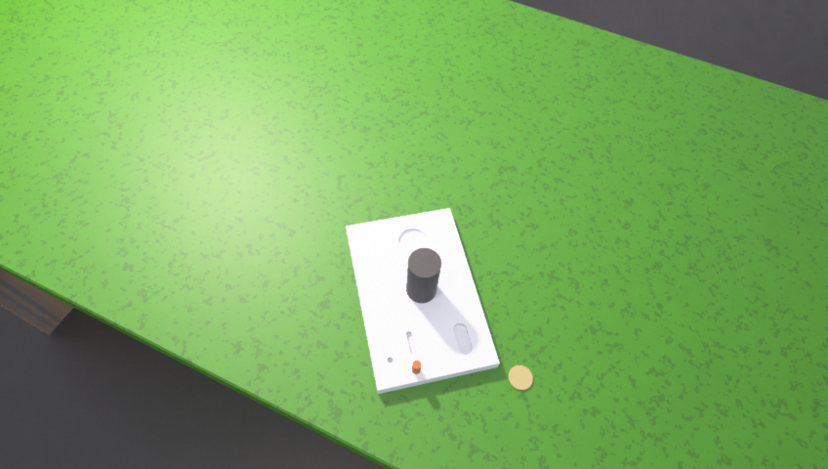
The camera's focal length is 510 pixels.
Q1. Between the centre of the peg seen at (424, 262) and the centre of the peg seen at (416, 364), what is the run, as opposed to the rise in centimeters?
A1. 8.3 cm

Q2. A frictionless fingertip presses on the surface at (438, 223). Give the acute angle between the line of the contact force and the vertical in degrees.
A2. 0 degrees

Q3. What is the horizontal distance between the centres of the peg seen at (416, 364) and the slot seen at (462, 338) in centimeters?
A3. 5.5 cm

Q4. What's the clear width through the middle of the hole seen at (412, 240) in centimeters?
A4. 3.1 cm

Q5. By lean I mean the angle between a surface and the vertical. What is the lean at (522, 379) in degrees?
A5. 90 degrees

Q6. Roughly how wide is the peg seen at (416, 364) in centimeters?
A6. 0.8 cm

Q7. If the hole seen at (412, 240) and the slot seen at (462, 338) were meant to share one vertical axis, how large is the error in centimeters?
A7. 11.9 cm

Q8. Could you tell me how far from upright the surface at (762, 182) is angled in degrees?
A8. 90 degrees

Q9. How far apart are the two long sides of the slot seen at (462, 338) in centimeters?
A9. 1.3 cm

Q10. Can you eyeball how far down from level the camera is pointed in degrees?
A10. 59 degrees

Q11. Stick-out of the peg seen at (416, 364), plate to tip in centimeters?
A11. 1.8 cm

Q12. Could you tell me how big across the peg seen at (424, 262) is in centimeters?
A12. 3.1 cm

